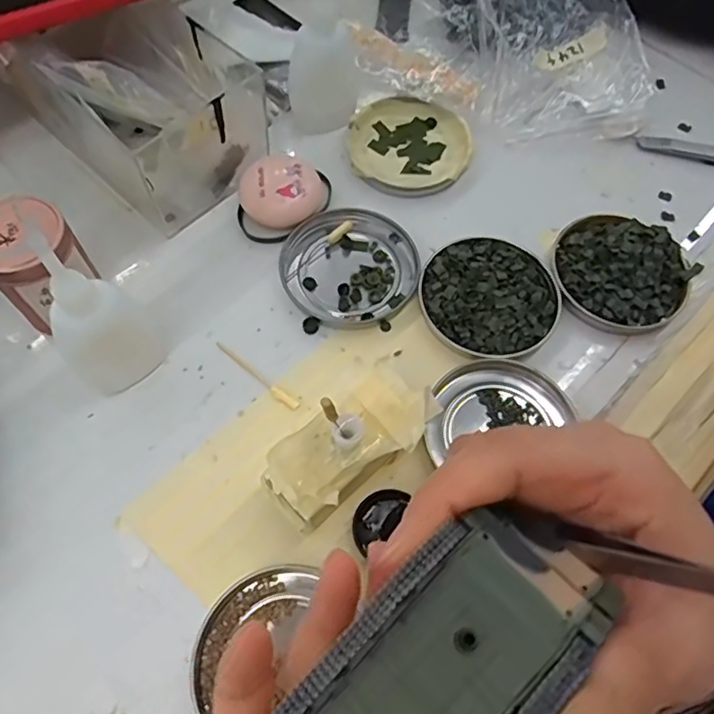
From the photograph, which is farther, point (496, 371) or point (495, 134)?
point (495, 134)

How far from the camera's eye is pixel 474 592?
141 millimetres

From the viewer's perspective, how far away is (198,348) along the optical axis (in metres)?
0.325

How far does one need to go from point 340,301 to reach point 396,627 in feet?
0.719

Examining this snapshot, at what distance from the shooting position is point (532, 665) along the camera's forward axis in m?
0.133

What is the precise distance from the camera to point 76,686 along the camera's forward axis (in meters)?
0.256

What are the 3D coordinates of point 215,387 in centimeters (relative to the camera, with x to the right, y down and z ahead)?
(-7.6, 1.6, 31.8)

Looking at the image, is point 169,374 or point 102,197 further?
point 102,197

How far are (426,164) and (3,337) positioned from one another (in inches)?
10.77

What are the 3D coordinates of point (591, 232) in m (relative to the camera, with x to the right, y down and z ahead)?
(0.143, -0.076, 0.361)

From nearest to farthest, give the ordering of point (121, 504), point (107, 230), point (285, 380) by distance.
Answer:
point (121, 504) < point (285, 380) < point (107, 230)

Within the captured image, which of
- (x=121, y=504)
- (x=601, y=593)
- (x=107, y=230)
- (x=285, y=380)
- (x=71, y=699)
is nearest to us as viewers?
(x=601, y=593)

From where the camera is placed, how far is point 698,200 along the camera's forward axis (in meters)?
0.380

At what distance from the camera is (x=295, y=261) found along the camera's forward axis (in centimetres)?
35.1

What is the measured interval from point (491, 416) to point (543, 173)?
0.176 meters

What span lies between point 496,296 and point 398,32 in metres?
0.214

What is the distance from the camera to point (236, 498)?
291 mm

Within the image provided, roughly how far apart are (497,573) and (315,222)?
10.33 inches

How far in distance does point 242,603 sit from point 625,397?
0.733ft

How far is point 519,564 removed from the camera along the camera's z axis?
14.7cm

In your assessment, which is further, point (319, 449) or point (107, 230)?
point (107, 230)

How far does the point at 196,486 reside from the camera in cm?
29.4

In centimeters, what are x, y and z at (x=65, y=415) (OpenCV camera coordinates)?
(-15.2, 3.1, 30.8)
